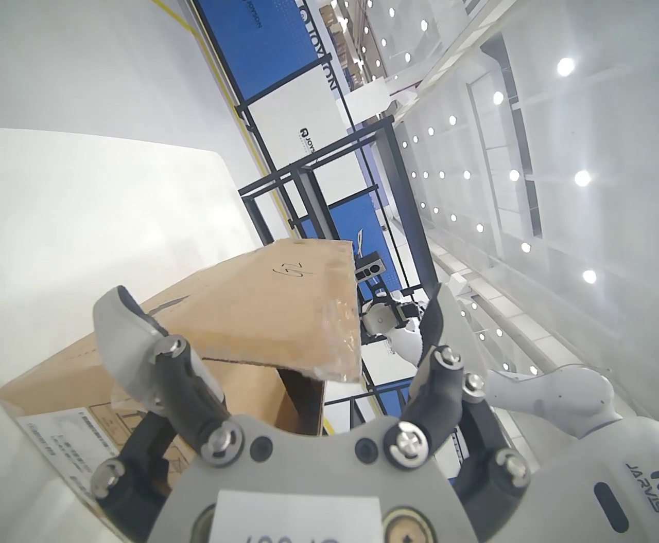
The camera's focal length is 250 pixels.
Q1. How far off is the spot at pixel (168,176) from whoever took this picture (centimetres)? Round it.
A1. Looks like 43 centimetres.

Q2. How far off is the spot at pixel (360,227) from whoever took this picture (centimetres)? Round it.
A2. Looks like 305 centimetres.

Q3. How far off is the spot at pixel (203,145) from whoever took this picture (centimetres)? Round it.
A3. Looks like 183 centimetres.

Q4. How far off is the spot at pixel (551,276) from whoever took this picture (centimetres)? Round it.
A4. Looks like 420 centimetres.

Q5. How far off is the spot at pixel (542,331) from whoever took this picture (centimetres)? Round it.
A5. Looks like 437 centimetres.

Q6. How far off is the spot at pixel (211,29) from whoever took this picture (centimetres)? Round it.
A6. Looks like 240 centimetres.

